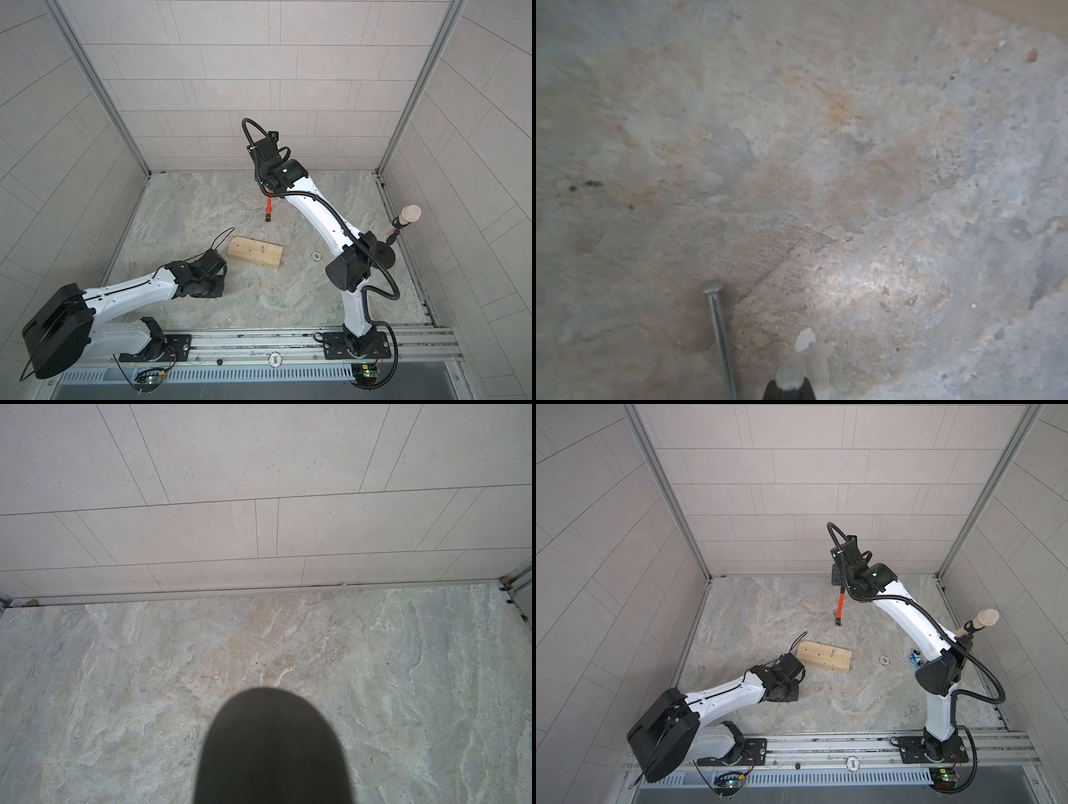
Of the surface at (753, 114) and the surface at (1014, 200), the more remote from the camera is the surface at (1014, 200).
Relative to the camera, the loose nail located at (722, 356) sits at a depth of 3.6 in.
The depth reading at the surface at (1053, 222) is 4.4 in.
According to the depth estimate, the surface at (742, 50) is 3.3 in from the camera.
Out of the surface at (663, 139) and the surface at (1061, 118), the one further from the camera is the surface at (1061, 118).
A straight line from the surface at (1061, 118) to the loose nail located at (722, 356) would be 5.5 in long.
